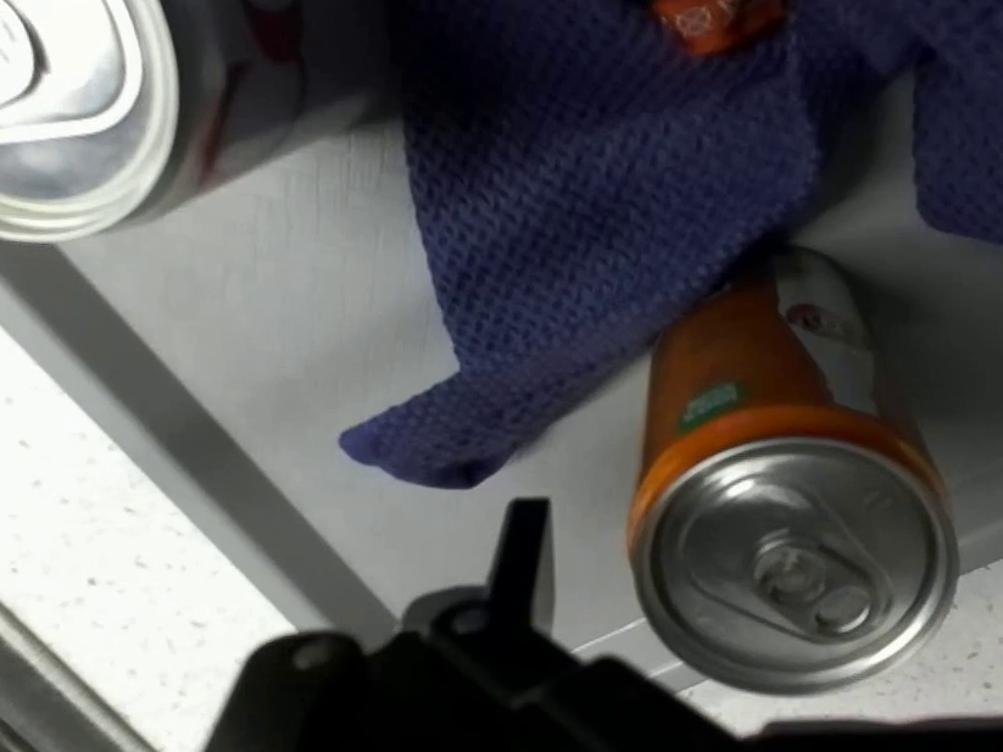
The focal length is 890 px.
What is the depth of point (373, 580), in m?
0.293
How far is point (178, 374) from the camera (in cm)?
26.2
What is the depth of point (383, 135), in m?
0.225
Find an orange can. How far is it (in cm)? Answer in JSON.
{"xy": [793, 486], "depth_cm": 14.5}
